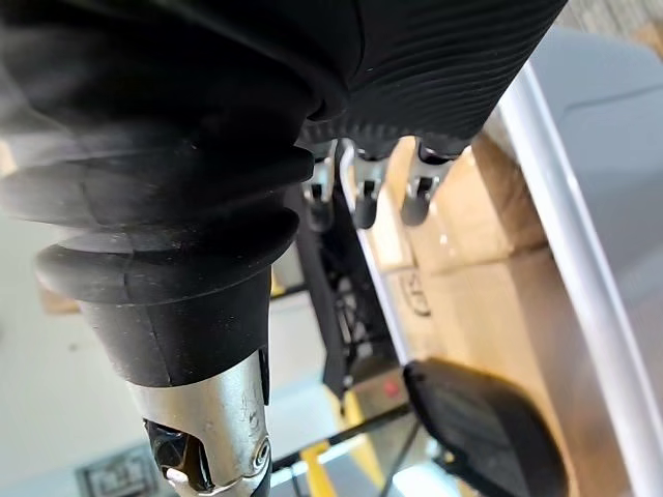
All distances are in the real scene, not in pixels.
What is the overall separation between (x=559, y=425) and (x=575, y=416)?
19 mm

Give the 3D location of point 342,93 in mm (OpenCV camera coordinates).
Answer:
(3, -32, 60)

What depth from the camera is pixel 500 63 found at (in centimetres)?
6.5

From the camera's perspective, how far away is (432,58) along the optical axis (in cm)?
6.0

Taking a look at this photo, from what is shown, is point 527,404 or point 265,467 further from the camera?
point 527,404

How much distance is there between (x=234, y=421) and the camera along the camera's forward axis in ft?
0.265

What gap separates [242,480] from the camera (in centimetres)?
8.8

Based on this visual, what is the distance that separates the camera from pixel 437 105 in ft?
0.251

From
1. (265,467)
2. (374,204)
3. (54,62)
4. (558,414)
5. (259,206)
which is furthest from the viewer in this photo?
(558,414)

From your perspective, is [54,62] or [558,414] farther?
[558,414]

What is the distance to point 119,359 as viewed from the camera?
65mm

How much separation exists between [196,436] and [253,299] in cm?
3.9

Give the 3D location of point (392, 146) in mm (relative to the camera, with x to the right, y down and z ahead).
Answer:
(24, -41, 111)

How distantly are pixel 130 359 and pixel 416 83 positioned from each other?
8.4cm

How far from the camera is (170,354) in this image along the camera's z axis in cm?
6.4

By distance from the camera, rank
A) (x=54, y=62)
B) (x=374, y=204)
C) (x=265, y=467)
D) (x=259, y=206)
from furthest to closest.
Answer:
1. (x=374, y=204)
2. (x=265, y=467)
3. (x=259, y=206)
4. (x=54, y=62)

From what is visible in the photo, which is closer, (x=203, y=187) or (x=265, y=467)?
(x=203, y=187)

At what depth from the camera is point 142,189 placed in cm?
4.5

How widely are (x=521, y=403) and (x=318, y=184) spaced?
0.340m

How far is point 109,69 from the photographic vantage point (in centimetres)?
3.7

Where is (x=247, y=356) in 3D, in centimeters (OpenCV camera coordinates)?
(-1.9, 2.3, 7.6)

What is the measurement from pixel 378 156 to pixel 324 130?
0.041 m
